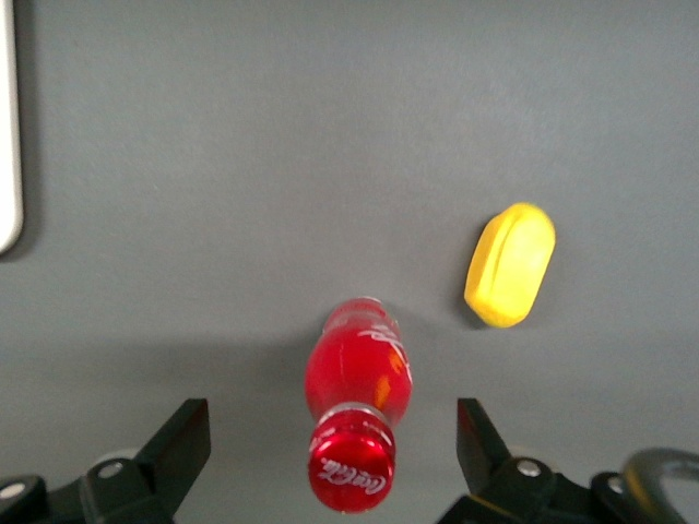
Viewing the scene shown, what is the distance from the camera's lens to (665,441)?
318 mm

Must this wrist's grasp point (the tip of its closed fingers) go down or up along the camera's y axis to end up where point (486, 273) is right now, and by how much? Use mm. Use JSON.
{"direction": "up", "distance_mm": 46}

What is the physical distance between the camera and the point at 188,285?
0.309 metres

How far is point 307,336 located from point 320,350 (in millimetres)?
116

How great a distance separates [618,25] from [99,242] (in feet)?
1.330

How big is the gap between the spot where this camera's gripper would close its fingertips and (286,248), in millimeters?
170

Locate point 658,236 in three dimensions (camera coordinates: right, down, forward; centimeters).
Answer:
(22.4, -1.9, 30.8)

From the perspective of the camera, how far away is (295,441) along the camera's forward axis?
12.51 inches

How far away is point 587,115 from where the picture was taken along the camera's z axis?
301 mm

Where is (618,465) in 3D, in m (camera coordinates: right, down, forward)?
(0.203, 0.156, 0.320)

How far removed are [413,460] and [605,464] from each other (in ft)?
0.485

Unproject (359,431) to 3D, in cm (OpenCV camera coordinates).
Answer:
(0.2, 5.2, 13.0)

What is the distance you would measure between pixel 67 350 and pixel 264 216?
181mm

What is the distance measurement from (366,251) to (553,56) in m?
0.193

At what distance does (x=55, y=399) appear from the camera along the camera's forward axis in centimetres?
31.5

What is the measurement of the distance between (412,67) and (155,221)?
0.216 meters

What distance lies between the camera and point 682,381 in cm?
31.5

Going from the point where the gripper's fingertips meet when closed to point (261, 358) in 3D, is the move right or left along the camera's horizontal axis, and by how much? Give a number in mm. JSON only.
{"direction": "left", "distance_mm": 59}

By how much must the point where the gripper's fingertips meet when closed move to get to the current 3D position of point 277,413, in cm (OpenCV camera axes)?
(-4.8, 6.0, 16.1)

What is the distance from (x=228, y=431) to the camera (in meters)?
0.317

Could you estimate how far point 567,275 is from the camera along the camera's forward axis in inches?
12.19

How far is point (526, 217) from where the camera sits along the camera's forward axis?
10.79 inches
